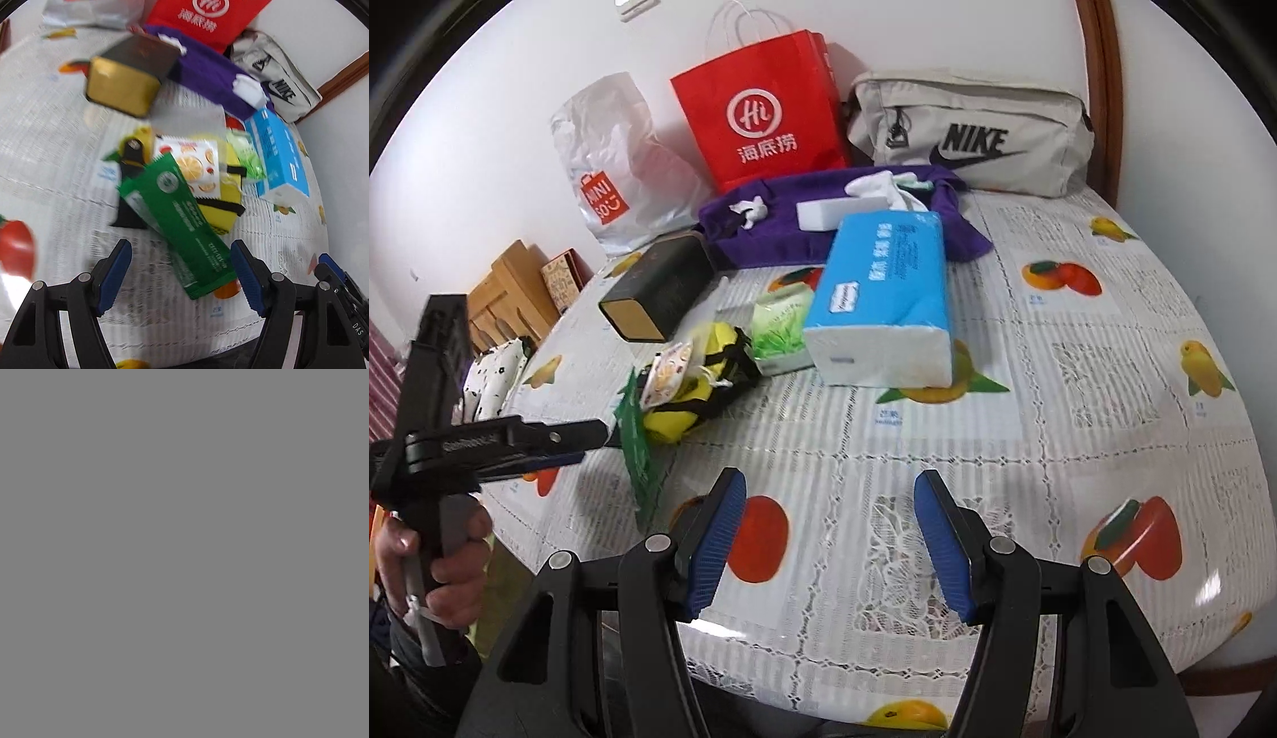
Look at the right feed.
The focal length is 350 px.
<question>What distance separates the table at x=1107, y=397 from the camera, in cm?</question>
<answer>about 18.4 centimeters</answer>
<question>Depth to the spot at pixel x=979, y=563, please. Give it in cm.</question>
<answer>about 7.0 centimeters</answer>
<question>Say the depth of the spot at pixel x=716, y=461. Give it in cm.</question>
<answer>about 22.5 centimeters</answer>
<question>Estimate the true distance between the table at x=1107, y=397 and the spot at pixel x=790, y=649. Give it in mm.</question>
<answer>about 249 millimeters</answer>
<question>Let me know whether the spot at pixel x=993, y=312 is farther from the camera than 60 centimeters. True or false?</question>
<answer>false</answer>
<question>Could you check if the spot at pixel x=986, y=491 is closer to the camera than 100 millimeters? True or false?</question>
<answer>false</answer>
